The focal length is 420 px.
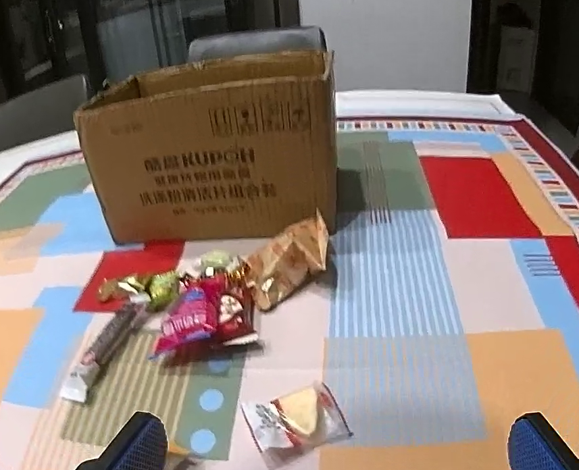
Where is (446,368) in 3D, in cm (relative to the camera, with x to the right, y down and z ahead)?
(10.5, 8.9, 25.6)

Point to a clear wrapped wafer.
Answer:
(295,417)

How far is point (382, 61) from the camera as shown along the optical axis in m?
1.378

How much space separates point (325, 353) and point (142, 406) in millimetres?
136

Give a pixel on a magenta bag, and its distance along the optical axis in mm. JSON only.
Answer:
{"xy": [204, 323], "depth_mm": 279}

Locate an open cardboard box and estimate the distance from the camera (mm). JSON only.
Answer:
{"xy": [211, 164], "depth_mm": 354}

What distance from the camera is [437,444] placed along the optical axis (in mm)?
212

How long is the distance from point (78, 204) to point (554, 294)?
1.897ft

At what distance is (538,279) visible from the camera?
311 millimetres

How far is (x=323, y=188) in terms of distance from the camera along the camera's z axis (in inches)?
14.03

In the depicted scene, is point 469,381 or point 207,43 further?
point 207,43

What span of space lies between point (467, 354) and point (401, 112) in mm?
504

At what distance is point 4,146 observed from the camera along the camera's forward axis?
0.938 meters

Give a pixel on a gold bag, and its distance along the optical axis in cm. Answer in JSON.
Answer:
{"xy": [292, 258], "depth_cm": 32.4}

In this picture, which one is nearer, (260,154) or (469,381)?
(469,381)

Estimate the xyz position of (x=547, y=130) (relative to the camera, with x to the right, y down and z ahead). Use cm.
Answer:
(173.1, -77.9, 241.1)

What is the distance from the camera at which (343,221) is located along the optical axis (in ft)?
1.350

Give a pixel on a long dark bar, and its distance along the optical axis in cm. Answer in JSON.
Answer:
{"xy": [106, 346], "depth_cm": 29.5}

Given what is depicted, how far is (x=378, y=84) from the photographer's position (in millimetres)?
1432

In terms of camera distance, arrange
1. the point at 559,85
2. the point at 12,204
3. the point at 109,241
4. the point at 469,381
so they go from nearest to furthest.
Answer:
the point at 469,381, the point at 109,241, the point at 12,204, the point at 559,85

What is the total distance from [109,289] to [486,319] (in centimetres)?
32.7

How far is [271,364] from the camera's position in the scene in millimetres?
280
